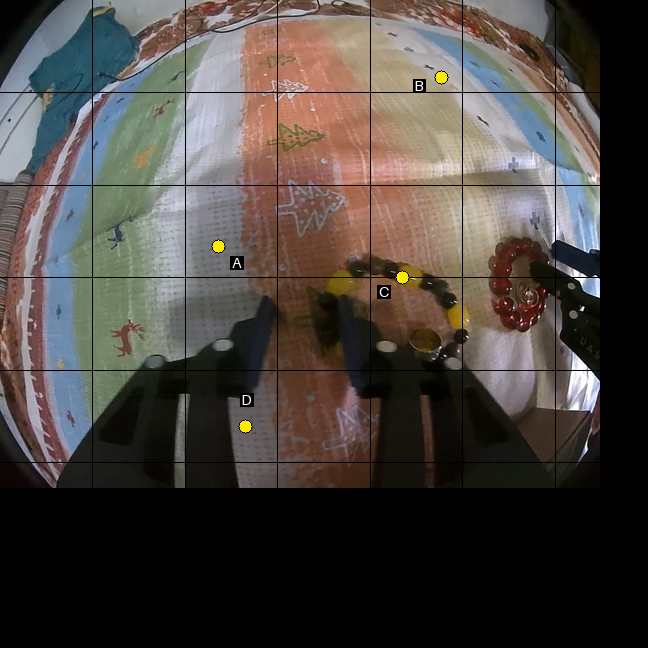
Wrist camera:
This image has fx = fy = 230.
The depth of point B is 184mm.
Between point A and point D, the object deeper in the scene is point A.
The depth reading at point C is 117mm.
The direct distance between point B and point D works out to 371mm.
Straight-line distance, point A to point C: 106mm.
